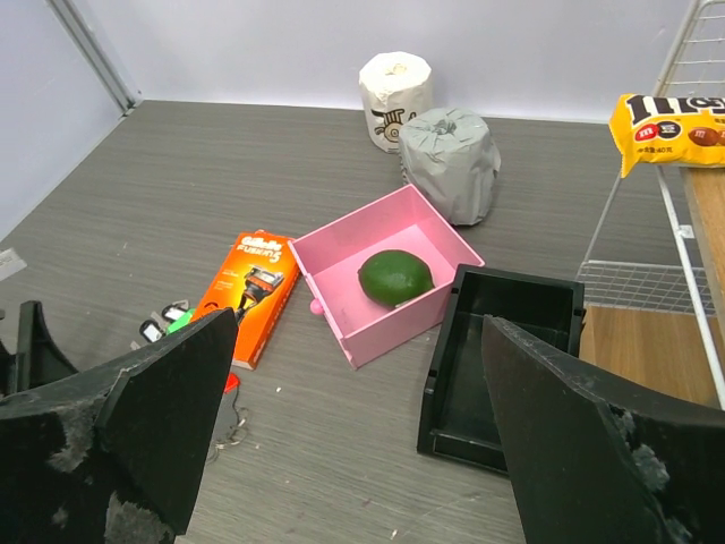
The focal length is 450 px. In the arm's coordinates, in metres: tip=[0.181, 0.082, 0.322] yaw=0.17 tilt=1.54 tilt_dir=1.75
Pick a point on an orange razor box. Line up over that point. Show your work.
Orange razor box: pixel (253, 283)
Spot straight below the gripper: (427, 505)
Offset right in the picture ≈ -0.193 m
Offset up in the picture ≈ 0.248 m
Picture right, in the arm's axes = (cos(yaw), sin(yaw)) = (cos(0.17), sin(0.17)) = (0.986, 0.169)
Picture up, in the arm's axes = (-sin(yaw), cos(yaw)) = (-0.169, 0.986)
Move = offset right · picture right + offset up · picture up = -0.193 · (0.986, 0.169) + 0.248 · (-0.169, 0.986) = (-0.232, 0.212) m
New position = tip + move = (0.181, 0.082) + (-0.232, 0.212) = (-0.051, 0.294) m
Length of the move = √((-0.232)² + 0.212²) = 0.314 m
Lined up before moving (within 0.02 m)? 0.314 ≥ 0.02, so no
